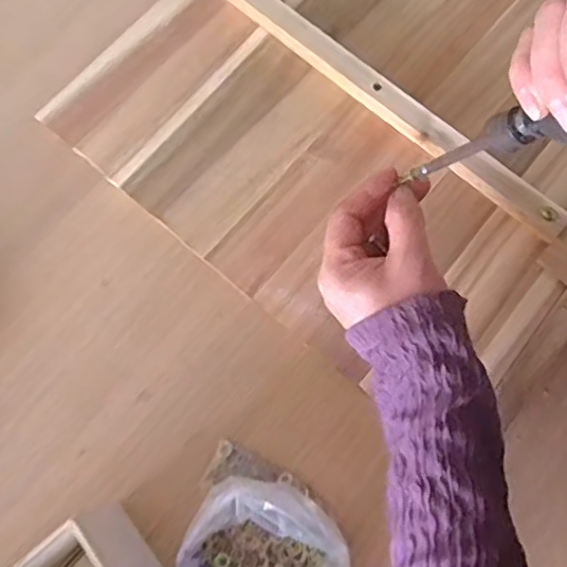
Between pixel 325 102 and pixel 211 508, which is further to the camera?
pixel 325 102

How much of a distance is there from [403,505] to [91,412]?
0.254m

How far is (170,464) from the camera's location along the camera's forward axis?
19.76 inches

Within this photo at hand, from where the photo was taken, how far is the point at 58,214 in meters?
0.559

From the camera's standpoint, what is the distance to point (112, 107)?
1.807 feet

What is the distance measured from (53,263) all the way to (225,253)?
13.8 cm

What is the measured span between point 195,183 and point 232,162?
0.032 m

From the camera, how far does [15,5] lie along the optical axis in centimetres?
60.2

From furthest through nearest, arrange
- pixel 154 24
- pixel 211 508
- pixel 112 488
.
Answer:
pixel 154 24, pixel 112 488, pixel 211 508

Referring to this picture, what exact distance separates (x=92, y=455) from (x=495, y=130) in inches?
14.13

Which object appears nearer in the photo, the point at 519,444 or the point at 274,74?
the point at 519,444

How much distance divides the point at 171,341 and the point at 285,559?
0.164 m

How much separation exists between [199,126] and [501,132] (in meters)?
0.298

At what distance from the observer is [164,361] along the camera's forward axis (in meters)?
0.521

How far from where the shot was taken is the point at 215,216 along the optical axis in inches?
20.35

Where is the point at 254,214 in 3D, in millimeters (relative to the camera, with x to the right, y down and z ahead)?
(-20, -54, 515)

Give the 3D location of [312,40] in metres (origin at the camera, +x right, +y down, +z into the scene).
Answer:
(0.022, -0.187, 0.502)

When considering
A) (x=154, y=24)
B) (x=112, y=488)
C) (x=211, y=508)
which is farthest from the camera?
(x=154, y=24)

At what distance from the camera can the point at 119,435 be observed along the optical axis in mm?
513

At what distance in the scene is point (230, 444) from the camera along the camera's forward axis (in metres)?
0.494

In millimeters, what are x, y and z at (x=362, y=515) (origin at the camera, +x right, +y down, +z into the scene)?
(56, 151, 482)

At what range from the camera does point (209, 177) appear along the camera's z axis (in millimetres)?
525

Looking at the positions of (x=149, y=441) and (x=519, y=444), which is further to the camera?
(x=149, y=441)
